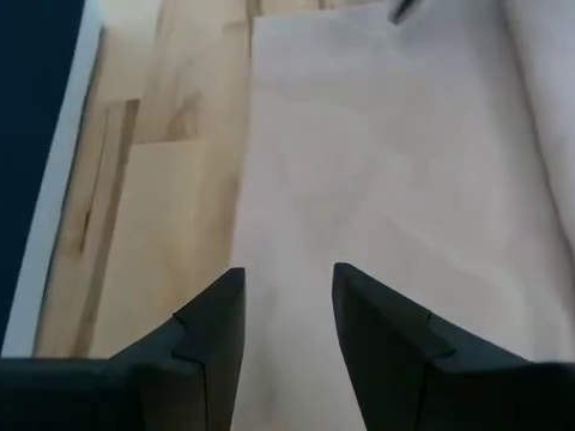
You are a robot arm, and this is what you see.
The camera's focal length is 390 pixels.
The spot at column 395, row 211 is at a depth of 173 mm.
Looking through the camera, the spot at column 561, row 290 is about 152 mm away.
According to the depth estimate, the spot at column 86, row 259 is 192 mm from the camera.
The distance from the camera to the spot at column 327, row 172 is 185 mm.
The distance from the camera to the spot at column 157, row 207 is 195 mm.
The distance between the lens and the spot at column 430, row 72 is 195 mm.
